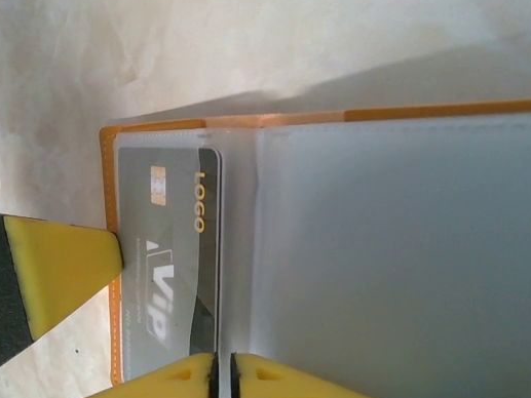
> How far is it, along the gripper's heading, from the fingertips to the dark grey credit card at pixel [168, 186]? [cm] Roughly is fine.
4
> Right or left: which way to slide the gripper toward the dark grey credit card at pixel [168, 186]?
left
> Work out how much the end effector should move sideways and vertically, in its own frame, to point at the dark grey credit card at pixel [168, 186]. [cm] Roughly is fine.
left: 2 and up: 3
